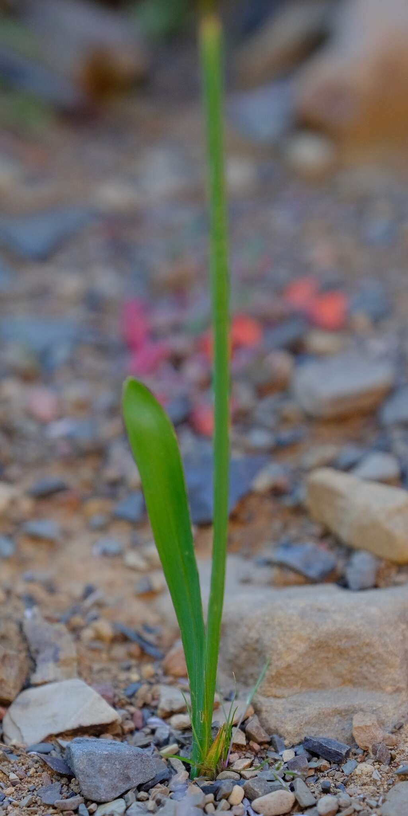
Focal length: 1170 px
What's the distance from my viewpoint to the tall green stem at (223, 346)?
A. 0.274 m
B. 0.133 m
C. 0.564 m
A. 0.274 m
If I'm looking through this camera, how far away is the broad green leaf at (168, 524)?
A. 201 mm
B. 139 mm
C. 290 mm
C. 290 mm
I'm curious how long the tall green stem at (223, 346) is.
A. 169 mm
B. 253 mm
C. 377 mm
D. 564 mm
A. 169 mm
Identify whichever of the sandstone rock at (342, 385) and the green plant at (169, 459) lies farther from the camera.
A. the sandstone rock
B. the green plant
A. the sandstone rock
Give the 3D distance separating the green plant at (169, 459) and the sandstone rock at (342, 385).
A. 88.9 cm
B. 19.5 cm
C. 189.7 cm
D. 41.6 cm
B. 19.5 cm
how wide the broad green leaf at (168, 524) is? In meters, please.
0.009 m
